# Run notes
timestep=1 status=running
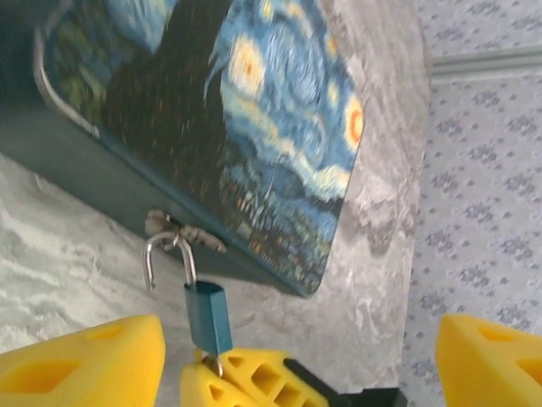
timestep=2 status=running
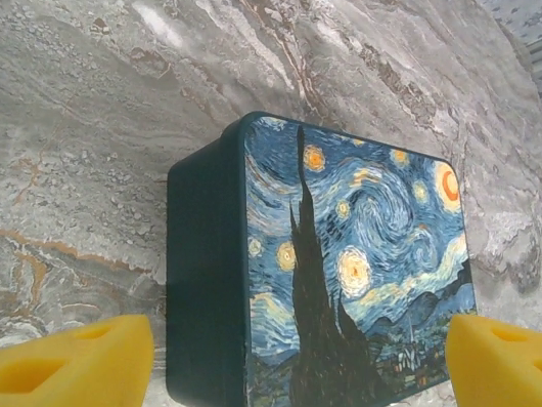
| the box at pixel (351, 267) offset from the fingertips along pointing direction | 7.9 cm |
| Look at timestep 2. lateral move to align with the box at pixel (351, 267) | Right: 2.6 cm |
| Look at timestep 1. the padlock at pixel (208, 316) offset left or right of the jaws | Left: 3.1 cm |
